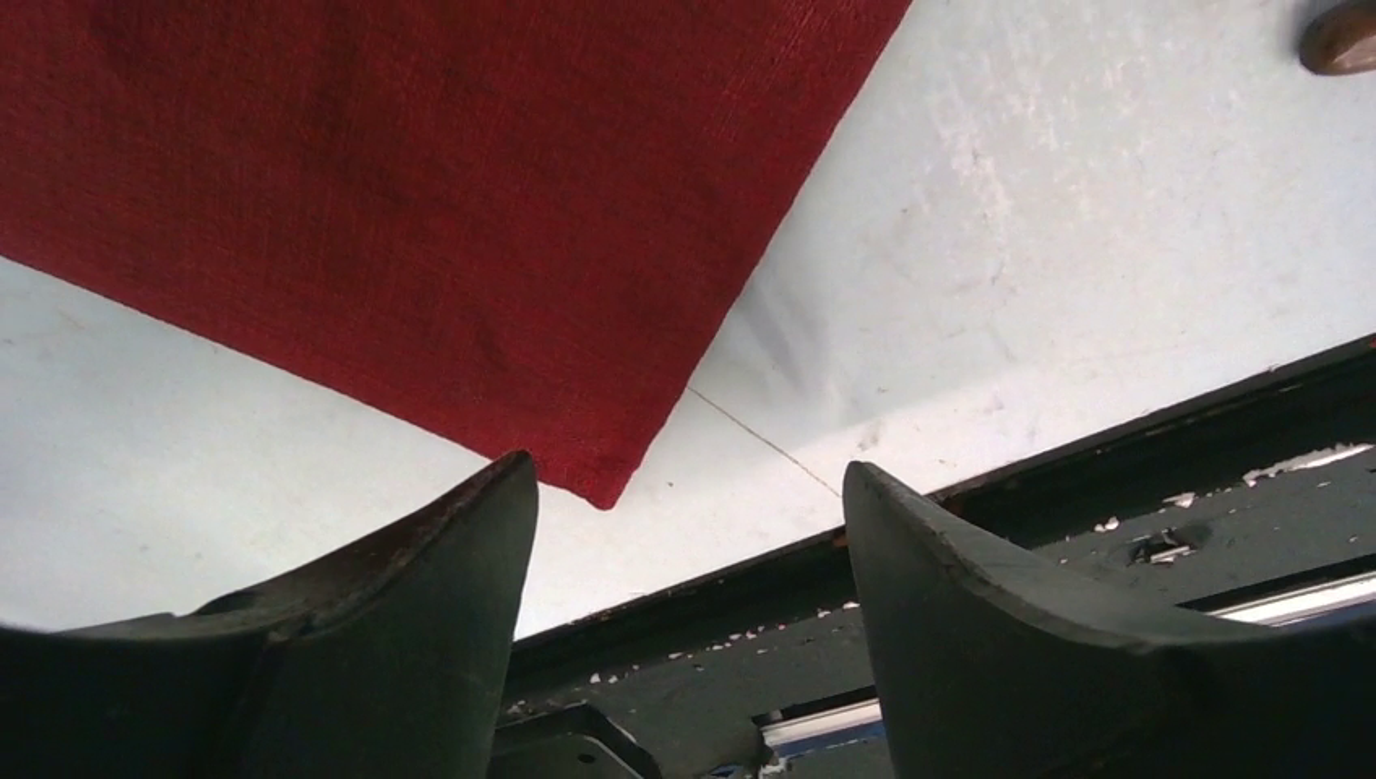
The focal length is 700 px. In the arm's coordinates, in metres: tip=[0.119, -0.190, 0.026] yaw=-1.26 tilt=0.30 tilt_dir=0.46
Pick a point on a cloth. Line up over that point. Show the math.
Cloth: at (437, 195)
Where the gripper would land: (688, 424)
Offset right in the image ≈ -0.049 m
Offset up in the image ≈ 0.054 m
Image right, in the arm's axes = (cos(yaw), sin(yaw)) = (cos(-1.26), sin(-1.26)) = (0.306, -0.952)
Image up, in the arm's axes = (-sin(yaw), cos(yaw)) = (0.952, 0.306)
Move = offset right · image right + offset up · image up = -0.049 · (0.306, -0.952) + 0.054 · (0.952, 0.306) = (0.036, 0.063) m
Goal = tip + move = (0.119, -0.190) + (0.036, 0.063) = (0.155, -0.127) m
Distance to move = √(0.036² + 0.063²) = 0.073 m
Lined up before moving (within 0.02 m)? 0.073 ≥ 0.02, so no
